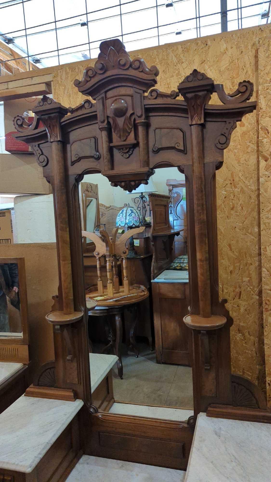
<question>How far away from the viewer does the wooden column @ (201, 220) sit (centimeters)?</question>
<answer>197.8 cm.</answer>
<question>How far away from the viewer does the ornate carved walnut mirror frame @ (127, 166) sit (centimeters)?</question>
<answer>205.3 cm.</answer>
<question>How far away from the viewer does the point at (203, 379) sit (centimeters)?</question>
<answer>205.0 cm.</answer>
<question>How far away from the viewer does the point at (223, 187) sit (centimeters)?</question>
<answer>273.5 cm.</answer>
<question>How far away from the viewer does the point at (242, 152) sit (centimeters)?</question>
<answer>265.9 cm.</answer>
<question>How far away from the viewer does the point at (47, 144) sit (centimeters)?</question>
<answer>214.6 cm.</answer>
